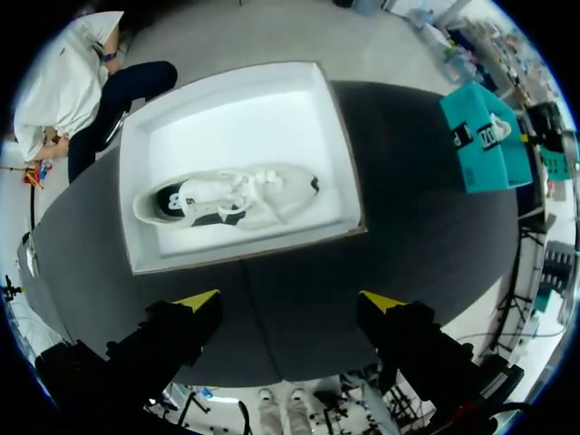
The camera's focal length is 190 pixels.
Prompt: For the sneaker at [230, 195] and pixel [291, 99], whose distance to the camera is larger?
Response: Pixel [291, 99].

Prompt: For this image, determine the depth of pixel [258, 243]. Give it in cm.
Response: 27.5 cm.

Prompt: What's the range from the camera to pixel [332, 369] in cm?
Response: 36.8 cm.

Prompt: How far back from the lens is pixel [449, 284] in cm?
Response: 37.9 cm.

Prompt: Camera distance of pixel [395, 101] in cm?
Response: 34.4 cm.

